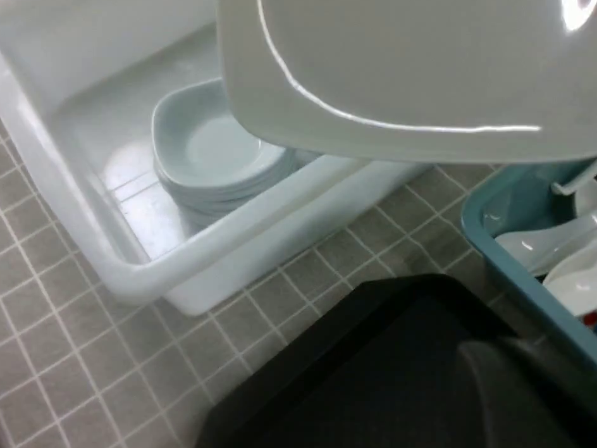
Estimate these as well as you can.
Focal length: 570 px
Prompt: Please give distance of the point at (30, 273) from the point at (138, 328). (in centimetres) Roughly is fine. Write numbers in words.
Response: Thirteen centimetres

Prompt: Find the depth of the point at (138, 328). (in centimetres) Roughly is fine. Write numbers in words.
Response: Fifty-two centimetres

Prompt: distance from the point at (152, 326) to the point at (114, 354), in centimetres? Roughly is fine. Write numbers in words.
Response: Four centimetres

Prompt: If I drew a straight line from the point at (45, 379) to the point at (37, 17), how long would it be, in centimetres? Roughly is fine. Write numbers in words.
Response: Thirty-seven centimetres

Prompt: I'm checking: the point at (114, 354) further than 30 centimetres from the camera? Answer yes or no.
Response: Yes

